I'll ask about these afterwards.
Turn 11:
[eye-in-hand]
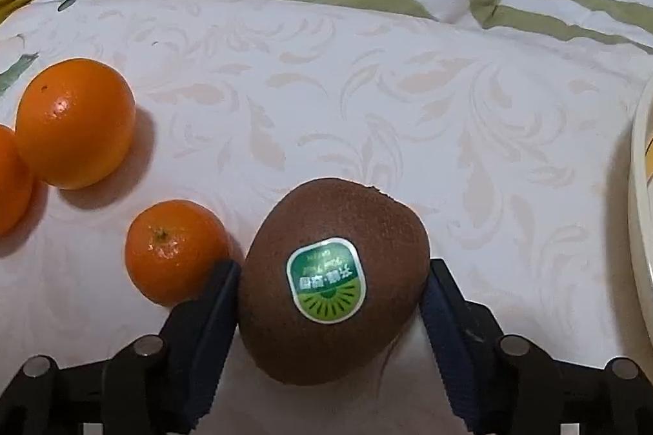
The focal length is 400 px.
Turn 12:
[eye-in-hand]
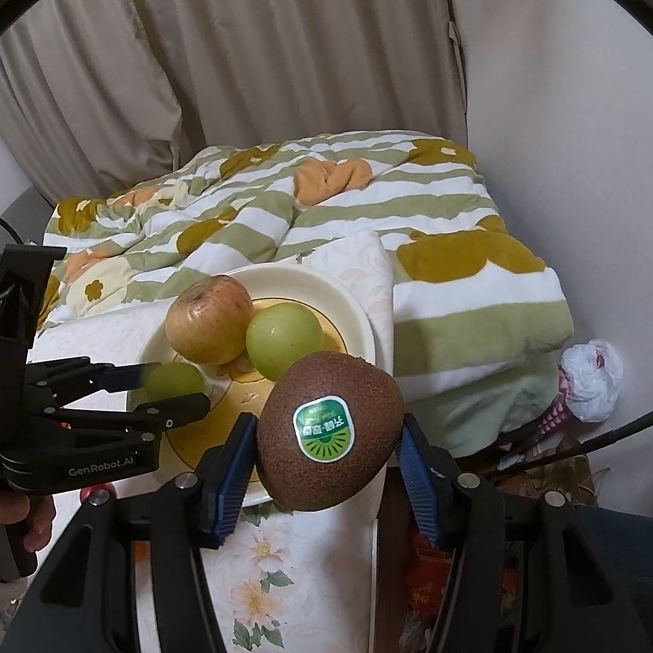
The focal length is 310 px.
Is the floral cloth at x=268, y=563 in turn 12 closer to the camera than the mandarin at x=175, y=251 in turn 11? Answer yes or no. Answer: No
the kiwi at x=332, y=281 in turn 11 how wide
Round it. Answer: 5 cm
